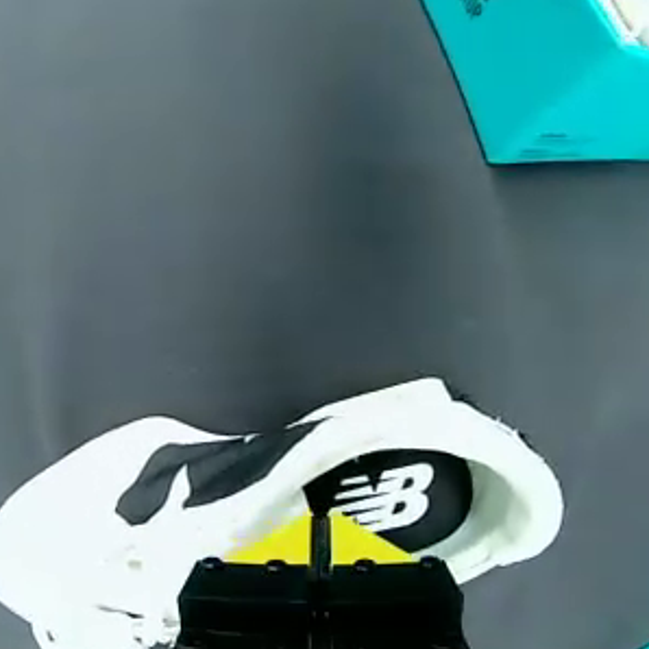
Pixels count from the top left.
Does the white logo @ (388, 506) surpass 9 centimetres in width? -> no
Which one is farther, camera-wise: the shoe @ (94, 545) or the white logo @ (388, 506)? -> the white logo
